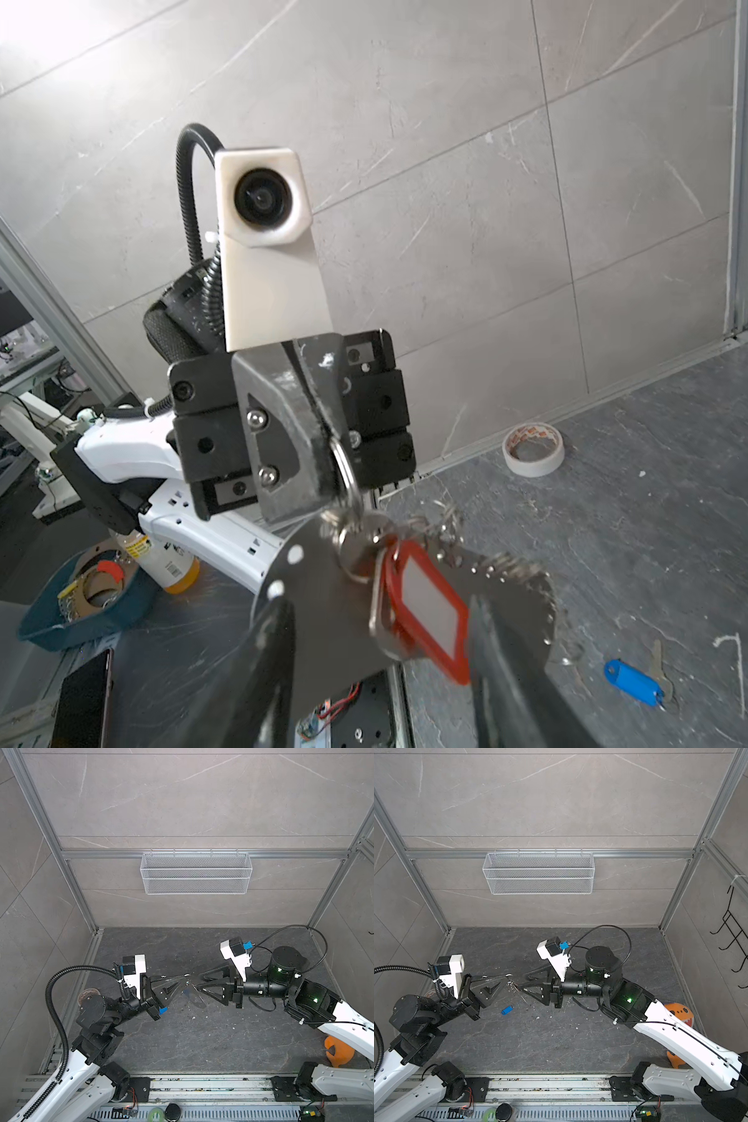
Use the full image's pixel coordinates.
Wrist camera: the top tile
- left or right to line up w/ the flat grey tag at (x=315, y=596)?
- left
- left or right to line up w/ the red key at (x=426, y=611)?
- right
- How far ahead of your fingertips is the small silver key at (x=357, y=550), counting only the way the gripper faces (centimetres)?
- about 1 cm
